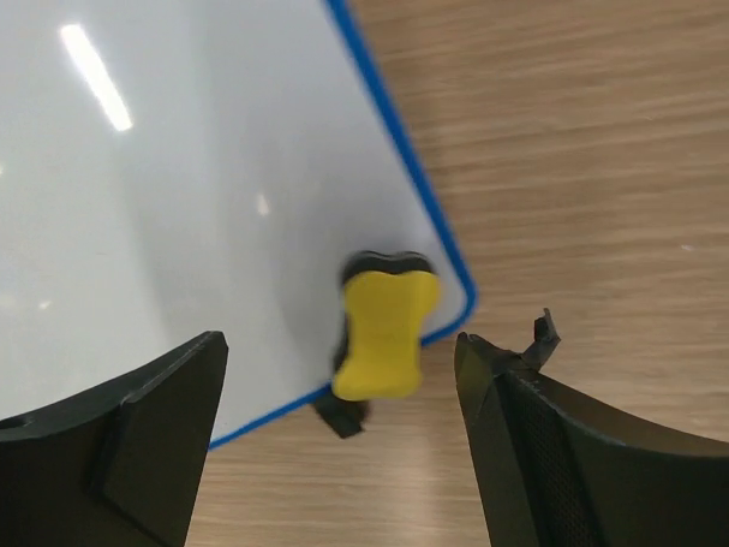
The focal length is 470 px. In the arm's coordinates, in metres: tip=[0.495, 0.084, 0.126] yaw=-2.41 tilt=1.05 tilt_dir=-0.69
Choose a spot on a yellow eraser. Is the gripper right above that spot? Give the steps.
Yellow eraser: at (383, 325)
Where the gripper would land: (371, 349)
Error right in the picture ~ 0.007 m
Error up in the picture ~ 0.010 m
Picture right, in the arm's axes = (cos(yaw), sin(yaw)) = (cos(-2.41), sin(-2.41)) = (-0.744, -0.668)
Picture up, in the arm's axes = (-sin(yaw), cos(yaw)) = (0.668, -0.744)
Move = error right * picture right + error up * picture up = 0.007 * (-0.744, -0.668) + 0.010 * (0.668, -0.744) = (0.001, -0.012) m
Target = tip + move = (0.495, 0.084) + (0.001, -0.012) = (0.496, 0.072) m
Distance to move = sqrt(0.001**2 + (-0.012)**2) = 0.012 m
Lined up (within 0.02 m)? 0.012 < 0.02, so yes
